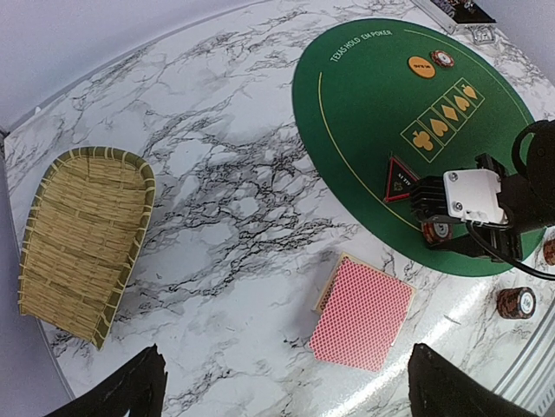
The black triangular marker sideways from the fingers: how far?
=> 14.2 cm to the right
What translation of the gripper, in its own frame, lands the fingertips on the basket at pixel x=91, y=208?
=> 22.7 cm to the left, 2.9 cm down, 20.7 cm forward
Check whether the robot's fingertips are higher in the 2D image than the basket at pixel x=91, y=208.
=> no
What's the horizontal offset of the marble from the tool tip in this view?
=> 3.7 cm to the left
